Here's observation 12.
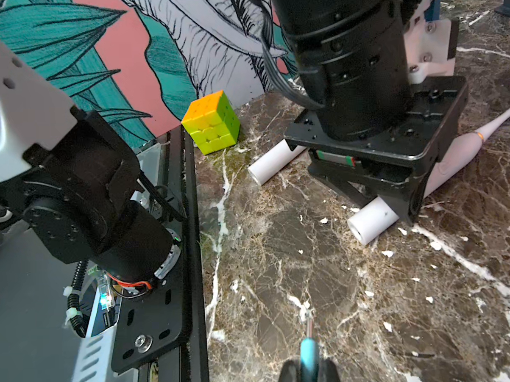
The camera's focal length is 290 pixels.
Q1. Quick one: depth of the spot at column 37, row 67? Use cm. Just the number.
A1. 51.0

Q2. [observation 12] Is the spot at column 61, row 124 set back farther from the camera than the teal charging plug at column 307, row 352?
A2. yes

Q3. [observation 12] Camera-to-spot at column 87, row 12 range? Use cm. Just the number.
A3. 47.5

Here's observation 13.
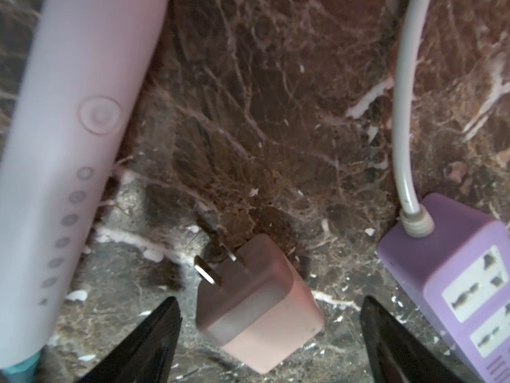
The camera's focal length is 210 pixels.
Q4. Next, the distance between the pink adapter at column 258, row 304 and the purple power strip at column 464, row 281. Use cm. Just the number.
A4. 10.2

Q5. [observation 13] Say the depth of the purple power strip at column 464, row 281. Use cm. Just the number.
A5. 9.9

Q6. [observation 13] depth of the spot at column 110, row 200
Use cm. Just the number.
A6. 8.9

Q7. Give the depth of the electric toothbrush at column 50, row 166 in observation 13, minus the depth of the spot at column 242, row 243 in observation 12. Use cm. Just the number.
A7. -23.3

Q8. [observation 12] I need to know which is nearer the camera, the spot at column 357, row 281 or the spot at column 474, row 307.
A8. spot at column 474, row 307

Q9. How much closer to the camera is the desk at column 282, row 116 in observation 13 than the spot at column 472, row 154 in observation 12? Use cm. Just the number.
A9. 12.7

